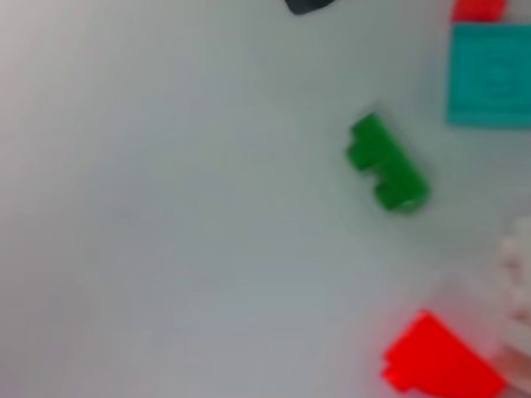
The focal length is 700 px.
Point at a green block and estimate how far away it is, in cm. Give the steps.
Location: (375, 154)
Opposite edges: (354, 126), (415, 208)
Apparent size = √((415 - 354)² + (208 - 126)²) = 102 px
Actual size ≈ 3.2 cm
Distance = focal length · actual size / apparent size = 700 · 3.2 / 102 = 22.0 cm
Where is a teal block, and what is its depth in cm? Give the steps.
Location: (500, 68)
Opposite edges: (498, 125), (501, 23)
Apparent size = √((501 - 498)² + (125 - 23)²) = 102 px
Actual size ≈ 3.3 cm
Distance = focal length · actual size / apparent size = 700 · 3.3 / 102 = 22.6 cm
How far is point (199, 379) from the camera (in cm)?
21.5
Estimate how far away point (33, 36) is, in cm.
24.4
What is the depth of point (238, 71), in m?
0.237
